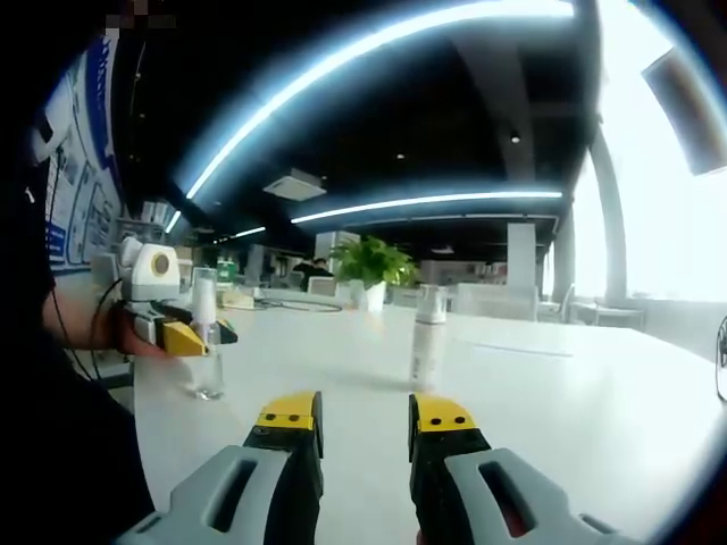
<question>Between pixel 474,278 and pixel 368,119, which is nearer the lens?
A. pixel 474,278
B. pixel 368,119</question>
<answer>B</answer>
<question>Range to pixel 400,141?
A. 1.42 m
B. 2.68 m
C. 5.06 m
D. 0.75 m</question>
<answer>B</answer>
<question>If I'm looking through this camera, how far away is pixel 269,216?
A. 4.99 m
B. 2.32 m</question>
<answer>A</answer>
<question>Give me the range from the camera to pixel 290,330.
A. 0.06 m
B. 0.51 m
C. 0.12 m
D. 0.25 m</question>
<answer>B</answer>
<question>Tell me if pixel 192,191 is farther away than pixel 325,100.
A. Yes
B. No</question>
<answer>A</answer>
